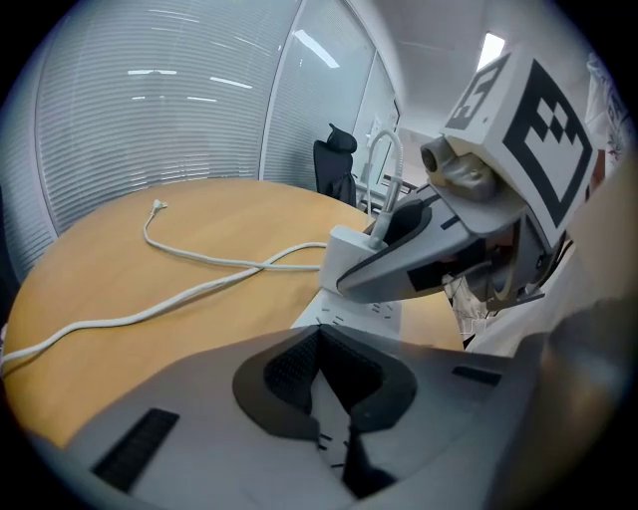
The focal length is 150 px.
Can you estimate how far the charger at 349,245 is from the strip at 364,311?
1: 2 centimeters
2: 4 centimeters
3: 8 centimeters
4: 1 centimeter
3
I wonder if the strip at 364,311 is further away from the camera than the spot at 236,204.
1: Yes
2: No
2
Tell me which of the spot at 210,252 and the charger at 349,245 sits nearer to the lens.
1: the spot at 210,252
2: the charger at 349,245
2
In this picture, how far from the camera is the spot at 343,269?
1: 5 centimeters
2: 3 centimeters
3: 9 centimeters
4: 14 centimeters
4
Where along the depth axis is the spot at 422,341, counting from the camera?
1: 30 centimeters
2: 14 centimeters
2
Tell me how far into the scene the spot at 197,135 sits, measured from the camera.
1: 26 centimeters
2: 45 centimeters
2
